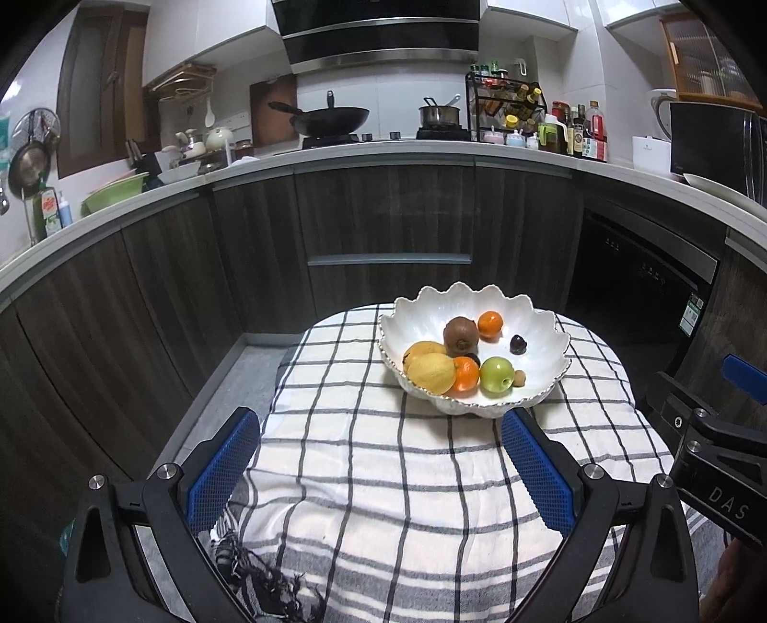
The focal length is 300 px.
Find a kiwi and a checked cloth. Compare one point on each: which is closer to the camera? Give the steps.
Kiwi: at (461, 334), depth ≈ 42.6 cm
Checked cloth: at (400, 509), depth ≈ 25.9 cm
Depths: 25.9 < 42.6
Closer to the camera: checked cloth
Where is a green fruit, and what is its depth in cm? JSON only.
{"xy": [496, 373], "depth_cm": 35.8}
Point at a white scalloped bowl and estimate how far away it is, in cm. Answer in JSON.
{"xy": [422, 318], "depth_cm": 50.0}
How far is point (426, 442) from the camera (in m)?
0.332
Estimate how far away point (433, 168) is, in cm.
82.0
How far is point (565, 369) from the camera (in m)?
0.316
